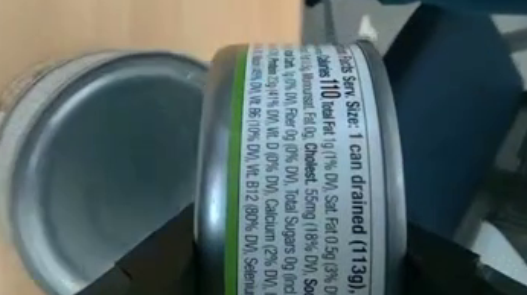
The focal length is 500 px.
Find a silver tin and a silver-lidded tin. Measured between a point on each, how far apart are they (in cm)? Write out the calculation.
Silver tin: pixel (217, 114), depth: about 9.0 cm
Silver-lidded tin: pixel (300, 228), depth: about 8.0 cm
Gap across the image: about 2.3 cm
Depth gap = 9.0 - 8.0 = 1.0 cm
Straight-line distance = sqrt(gap across the image^2 + depth gap^2) = sqrt(2.3^2 + 1.0^2) = 2.5 cm
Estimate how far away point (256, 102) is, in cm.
9.0
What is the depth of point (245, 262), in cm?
8.0
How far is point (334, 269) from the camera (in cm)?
7.8
